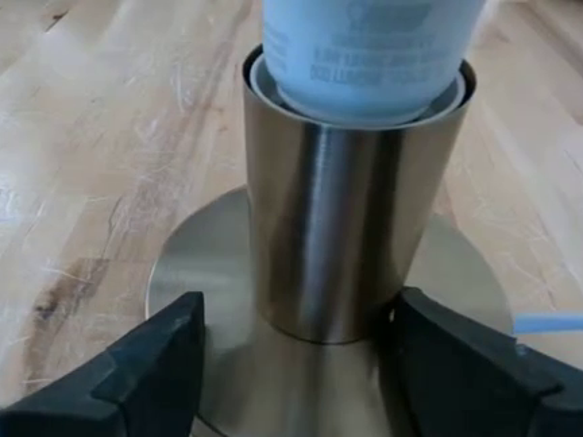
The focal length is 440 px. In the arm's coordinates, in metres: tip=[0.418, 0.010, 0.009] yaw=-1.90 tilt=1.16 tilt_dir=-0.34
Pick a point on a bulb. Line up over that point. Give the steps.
Bulb: pixel (362, 54)
Going straight down, the gripper lands at: (295, 317)
Offset right in the image ≈ 0.003 m
Offset up in the image ≈ -0.005 m, after correcting for the viewing angle (in raw pixels, the point is above the landing spot)
Image right, in the arm's axes = (cos(yaw), sin(yaw)) = (cos(-1.90), sin(-1.90)) = (-0.323, -0.946)
Image up, in the arm's axes = (-sin(yaw), cos(yaw)) = (0.946, -0.323)
Move = offset right * image right + offset up * image up = 0.003 * (-0.323, -0.946) + (-0.005) * (0.946, -0.323) = (-0.006, -0.001) m
Goal = tip + move = (0.418, 0.010) + (-0.006, -0.001) = (0.412, 0.009) m
Length of the move = sqrt((-0.006)^2 + (-0.001)^2) = 0.006 m
Lined up before the move (within 0.02 m)? 0.006 < 0.02, so yes
